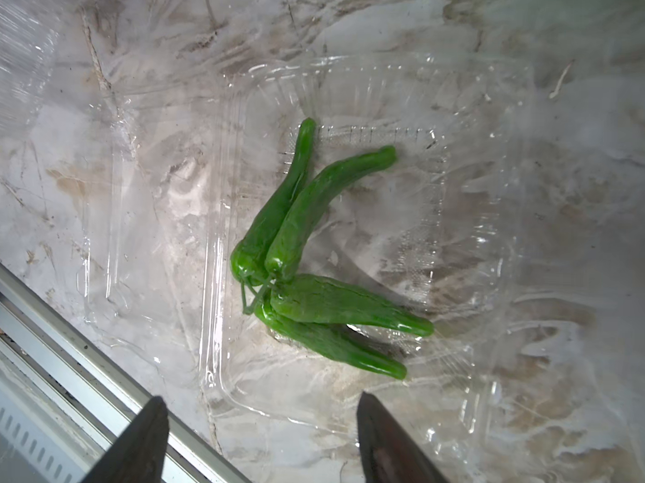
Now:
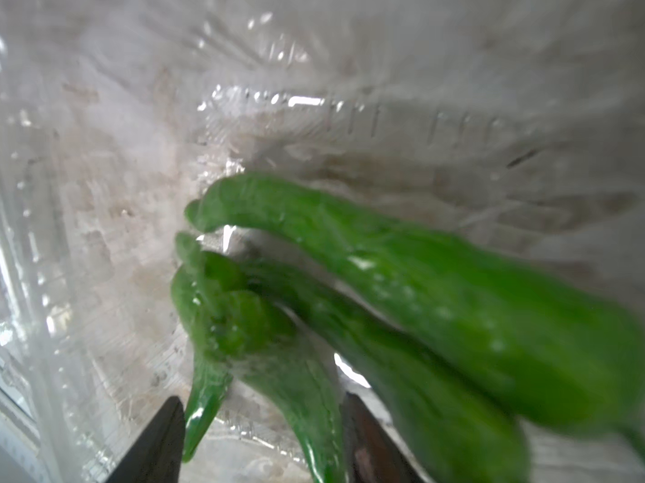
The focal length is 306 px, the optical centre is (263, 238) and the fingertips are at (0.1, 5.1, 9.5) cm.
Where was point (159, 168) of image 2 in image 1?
[271, 167]
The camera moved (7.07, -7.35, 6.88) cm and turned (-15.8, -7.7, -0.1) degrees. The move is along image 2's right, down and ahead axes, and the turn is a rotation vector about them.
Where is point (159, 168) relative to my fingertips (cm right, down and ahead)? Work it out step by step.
Match in image 1: (271, 167)
Lens distortion: small
Without the rotation = (271, 167) rotated by (15.8, 7.7, 0.1) degrees = (316, 68)
Disparity in x = 316 - 159 = 157 px
Pixels from centre = 316 - 263 = 53 px
Depth = (focal length · move right - pixels from centre · move ahead) / disparity = (306 · 7.07 - 53 · 6.88) / 157 = (2163.42 - 364.64) / 157 = 1798.78 / 157 = 11.5 cm
Right of the camera ≈ -3.9 cm
Down from the camera ≈ -2.4 cm
Offset = (right, down, depth) - fingertips = (-3.9, -2.4, 11.5) - (0.1, 5.1, 9.5) = (-4.0, -7.5, 2.0) cm
Between the fingers? no
